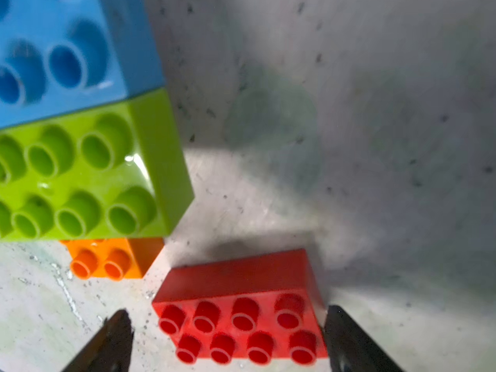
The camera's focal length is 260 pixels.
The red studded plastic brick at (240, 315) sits 3.6 inches from the camera.
